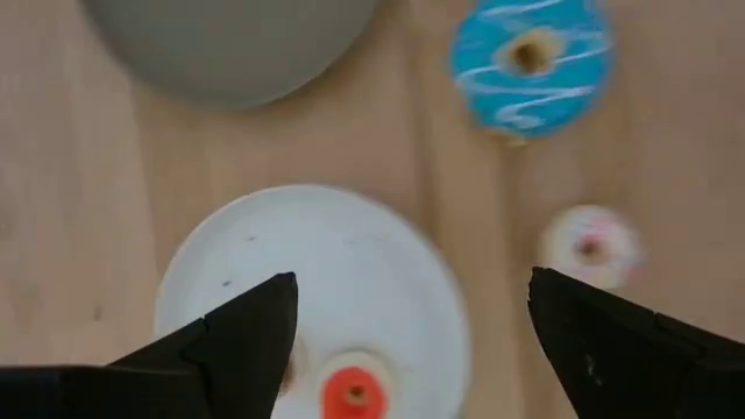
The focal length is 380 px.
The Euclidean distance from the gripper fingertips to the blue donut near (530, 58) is 6 in.
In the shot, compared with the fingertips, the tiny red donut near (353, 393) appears lower.
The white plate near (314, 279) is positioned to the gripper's left.
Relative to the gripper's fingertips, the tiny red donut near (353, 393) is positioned 1 in to the left, 5 in down and 3 in forward.
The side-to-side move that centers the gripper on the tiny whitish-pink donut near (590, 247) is 5 in to the right.
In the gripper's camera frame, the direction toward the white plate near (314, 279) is down.
